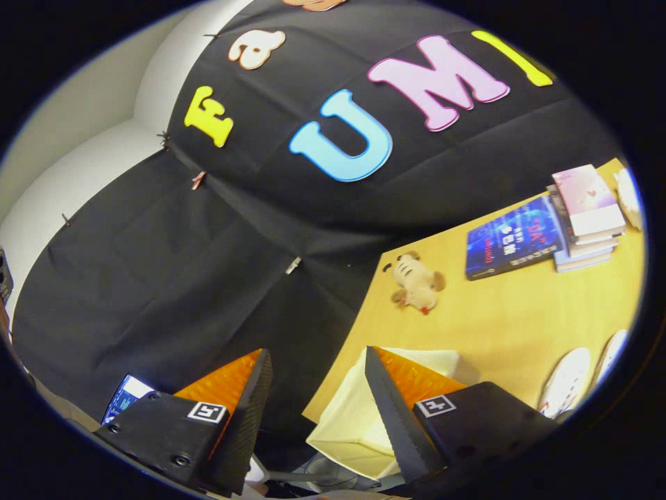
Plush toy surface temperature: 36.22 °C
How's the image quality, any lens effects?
Fisheye distortion with dark, vignetted corners
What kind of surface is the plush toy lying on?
It's lying on a light yellowish wood-look tabletop.
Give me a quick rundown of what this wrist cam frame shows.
A two-jaw gripper with orange and black fingers points toward a light wood table holding a plush toy, some books, a pair of white shoes and a cream bin. Behind it, black fabric is hung up with big colorful letters on it.
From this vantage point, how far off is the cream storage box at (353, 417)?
0.325 m
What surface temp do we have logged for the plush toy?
36.22 °C
